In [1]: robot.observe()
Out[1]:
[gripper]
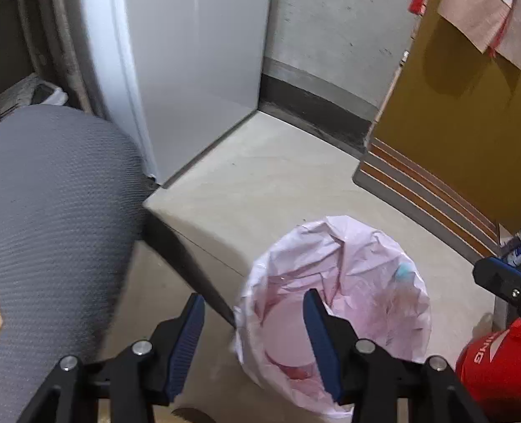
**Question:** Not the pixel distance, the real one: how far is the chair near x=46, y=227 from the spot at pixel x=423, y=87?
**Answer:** ~0.860 m

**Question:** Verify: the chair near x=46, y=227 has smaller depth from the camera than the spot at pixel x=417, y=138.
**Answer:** yes

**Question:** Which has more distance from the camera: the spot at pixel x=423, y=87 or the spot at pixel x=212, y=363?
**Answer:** the spot at pixel x=423, y=87

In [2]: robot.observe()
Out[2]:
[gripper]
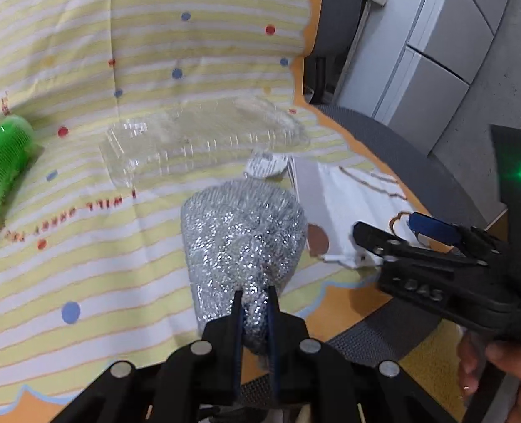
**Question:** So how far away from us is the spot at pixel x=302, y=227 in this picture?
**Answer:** ~0.166 m

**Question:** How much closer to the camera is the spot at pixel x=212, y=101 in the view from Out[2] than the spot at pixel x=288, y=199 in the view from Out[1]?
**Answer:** 0.415 m

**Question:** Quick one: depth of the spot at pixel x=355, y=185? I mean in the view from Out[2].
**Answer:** ~0.267 m

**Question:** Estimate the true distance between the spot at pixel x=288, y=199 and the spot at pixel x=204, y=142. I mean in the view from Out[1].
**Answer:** ~0.317 m

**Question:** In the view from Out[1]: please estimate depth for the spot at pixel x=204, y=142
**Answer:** ~0.772 m

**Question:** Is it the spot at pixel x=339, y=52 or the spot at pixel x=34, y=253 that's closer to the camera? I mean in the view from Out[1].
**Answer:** the spot at pixel x=34, y=253

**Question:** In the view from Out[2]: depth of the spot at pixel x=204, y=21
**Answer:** ~0.252 m

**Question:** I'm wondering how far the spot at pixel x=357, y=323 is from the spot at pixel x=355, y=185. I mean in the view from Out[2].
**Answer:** ~0.156 m

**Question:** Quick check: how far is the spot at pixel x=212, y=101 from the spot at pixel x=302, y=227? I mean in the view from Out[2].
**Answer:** ~0.243 m

